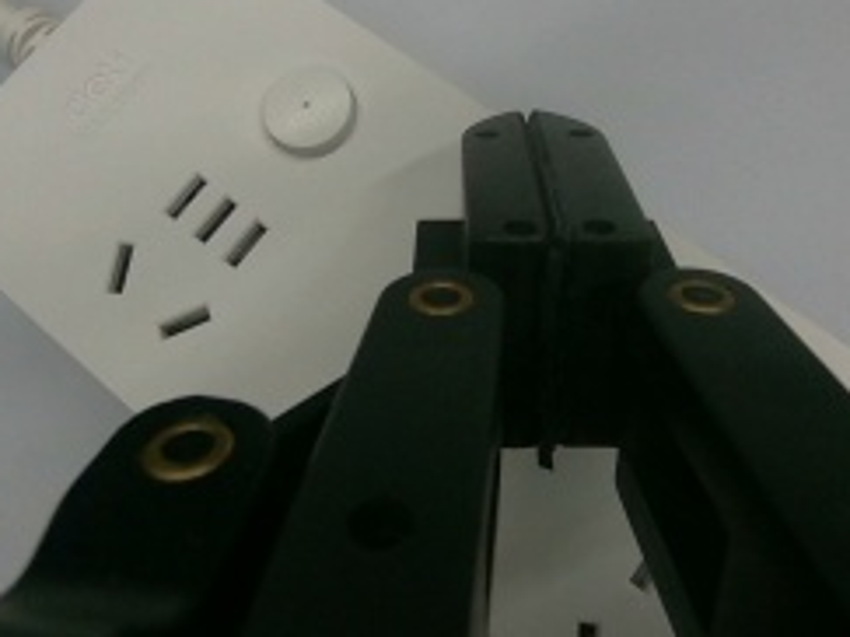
Teleop here, how wide is the round button so I can set the jaws? (Unit: millimeters)
Answer:
Roughly 14 mm.
At what distance from the camera does the strip appear? (Unit: millimeters)
Answer:
It's roughly 118 mm from the lens.
Tell me the distance between the camera and the round button. (Unit: millimeters)
Answer:
Looks like 117 mm.
What's the spatial distance between the strip at (x=166, y=166) and the round button at (x=309, y=110)? (Unit: millimeters)
Answer:
Just about 24 mm.
